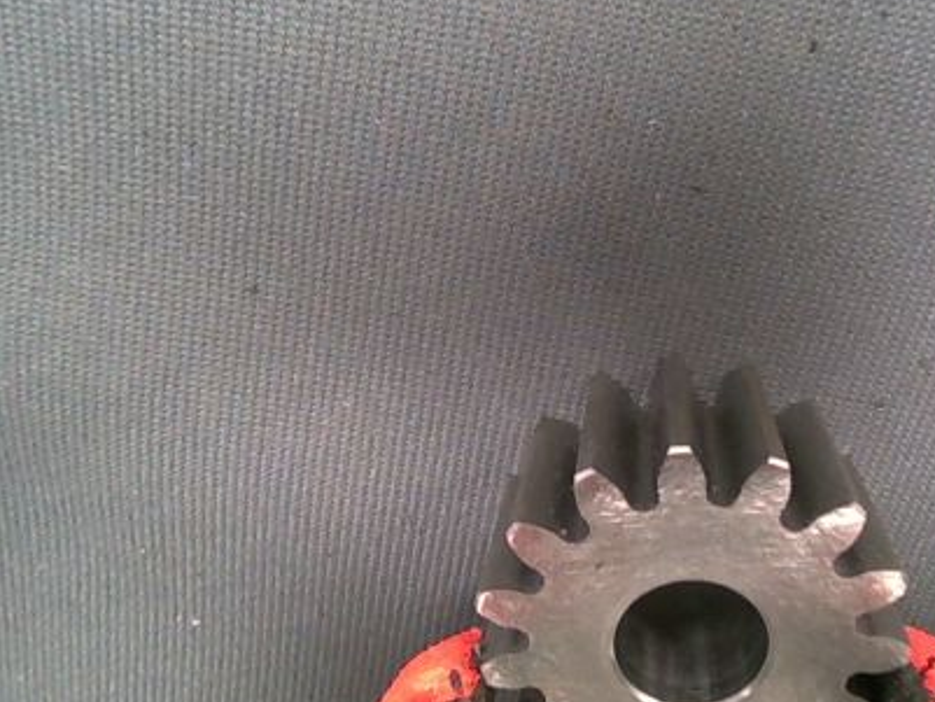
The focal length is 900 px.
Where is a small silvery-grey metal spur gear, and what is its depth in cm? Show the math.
Location: (693, 572)
Endpoints: (480, 588), (900, 575)
Size in pixels = √((900 − 480)² + (588 − 575)²) = 420 px
True size ≈ 3.7 cm
Distance from the camera = focal length × true size ÷ size in pixels = 900 × 3.7 ÷ 420 = 7.9 cm
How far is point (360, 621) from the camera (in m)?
0.117
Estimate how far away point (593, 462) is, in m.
0.078
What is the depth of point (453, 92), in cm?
9.1
